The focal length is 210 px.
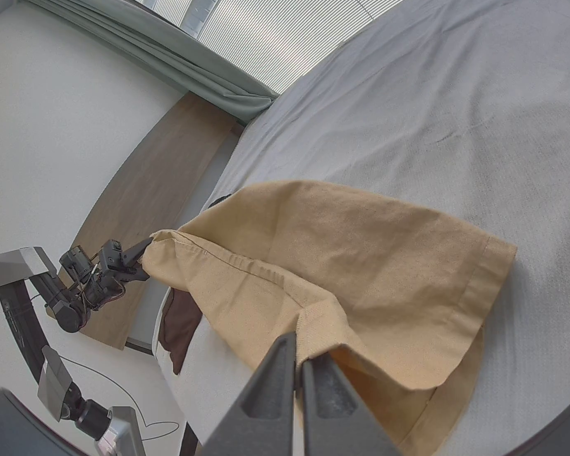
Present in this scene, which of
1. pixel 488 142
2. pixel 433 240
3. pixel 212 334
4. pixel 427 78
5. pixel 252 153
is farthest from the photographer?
pixel 252 153

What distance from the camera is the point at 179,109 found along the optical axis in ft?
3.796

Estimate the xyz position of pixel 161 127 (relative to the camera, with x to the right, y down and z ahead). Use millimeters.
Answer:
(-723, -574, 1072)

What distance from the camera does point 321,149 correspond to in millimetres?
399

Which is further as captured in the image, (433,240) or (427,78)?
(427,78)

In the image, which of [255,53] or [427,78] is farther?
[255,53]

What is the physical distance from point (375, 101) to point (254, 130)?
853 millimetres

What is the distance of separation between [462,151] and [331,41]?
1164mm

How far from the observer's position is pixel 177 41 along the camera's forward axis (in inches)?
35.40

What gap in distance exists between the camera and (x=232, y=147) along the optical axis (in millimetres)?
1328

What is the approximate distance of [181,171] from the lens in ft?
3.595

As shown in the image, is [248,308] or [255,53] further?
[255,53]

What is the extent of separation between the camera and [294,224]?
0.197 metres

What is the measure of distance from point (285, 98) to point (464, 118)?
3.224 ft

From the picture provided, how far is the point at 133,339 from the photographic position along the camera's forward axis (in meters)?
0.784

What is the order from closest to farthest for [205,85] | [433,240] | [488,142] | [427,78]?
[433,240] → [488,142] → [427,78] → [205,85]

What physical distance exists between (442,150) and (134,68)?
1761 mm

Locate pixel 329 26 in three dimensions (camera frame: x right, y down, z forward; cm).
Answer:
(21.7, -102.9, 81.9)

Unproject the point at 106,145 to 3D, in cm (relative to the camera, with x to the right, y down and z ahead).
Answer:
(-95.7, -42.7, 89.9)

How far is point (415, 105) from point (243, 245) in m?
0.300

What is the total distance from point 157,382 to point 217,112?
1.567 meters

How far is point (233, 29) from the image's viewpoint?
2.977ft

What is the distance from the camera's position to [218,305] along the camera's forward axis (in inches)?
8.55
